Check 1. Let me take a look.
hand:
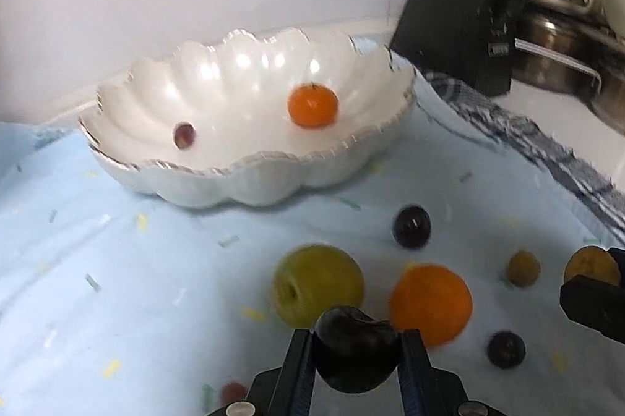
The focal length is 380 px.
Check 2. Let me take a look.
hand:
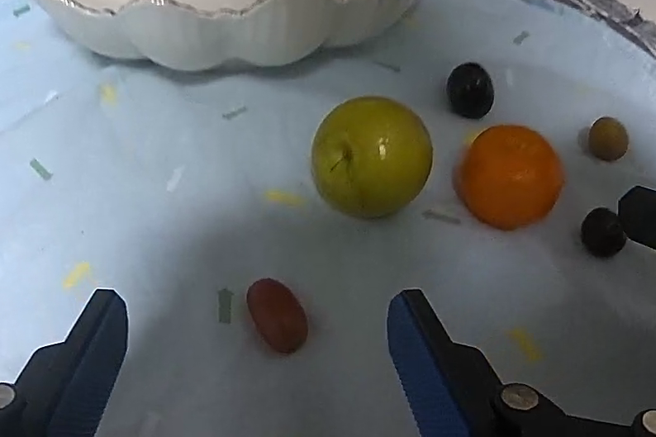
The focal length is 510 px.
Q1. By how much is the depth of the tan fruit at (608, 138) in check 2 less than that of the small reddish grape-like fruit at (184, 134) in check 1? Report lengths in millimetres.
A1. 100 millimeters

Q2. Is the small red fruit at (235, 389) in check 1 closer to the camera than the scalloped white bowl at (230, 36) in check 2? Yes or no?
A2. yes

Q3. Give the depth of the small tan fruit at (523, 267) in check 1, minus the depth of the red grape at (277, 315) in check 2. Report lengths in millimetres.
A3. 61 millimeters

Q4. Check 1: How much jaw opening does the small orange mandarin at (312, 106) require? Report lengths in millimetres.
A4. 48 millimeters

